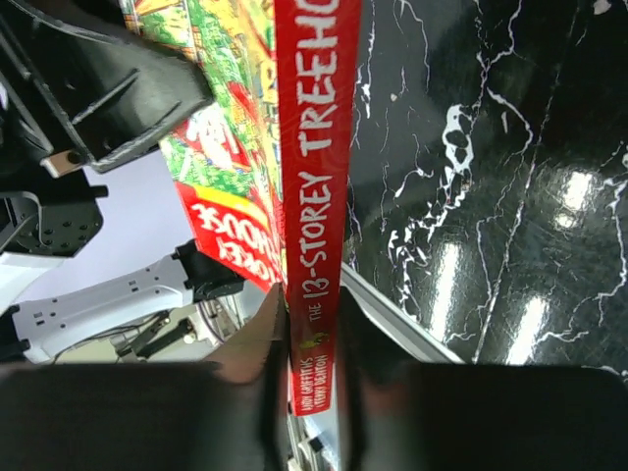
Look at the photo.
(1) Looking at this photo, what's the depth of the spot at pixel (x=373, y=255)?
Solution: 38.1 centimeters.
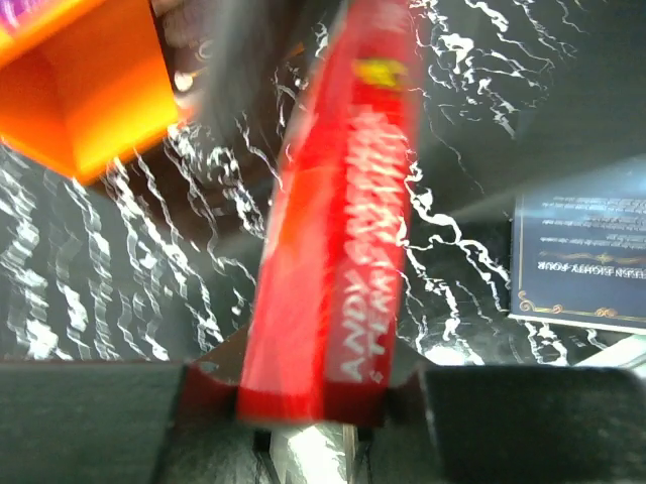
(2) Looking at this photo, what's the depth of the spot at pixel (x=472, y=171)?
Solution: 40.9 centimeters.
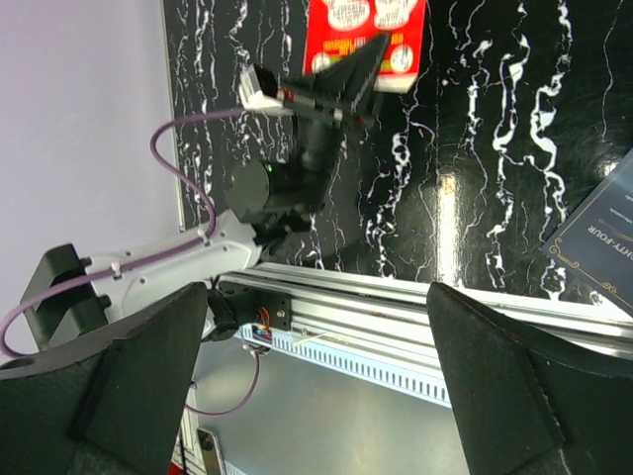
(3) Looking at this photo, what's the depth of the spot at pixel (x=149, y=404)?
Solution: 10.2 centimeters.
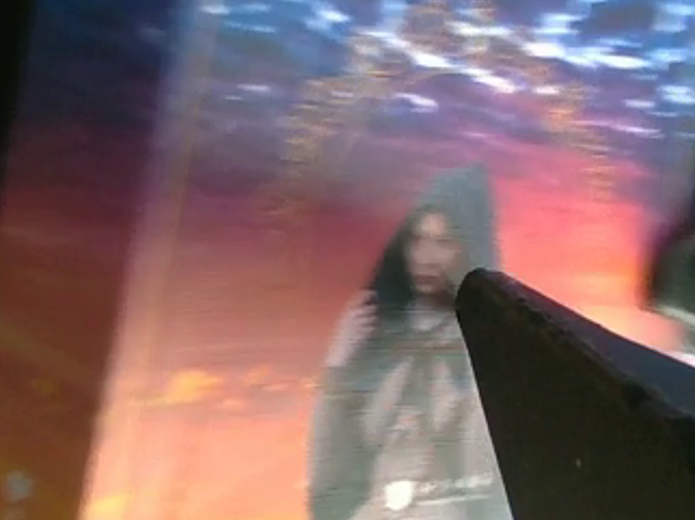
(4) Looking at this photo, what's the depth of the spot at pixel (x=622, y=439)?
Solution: 9.7 centimeters.
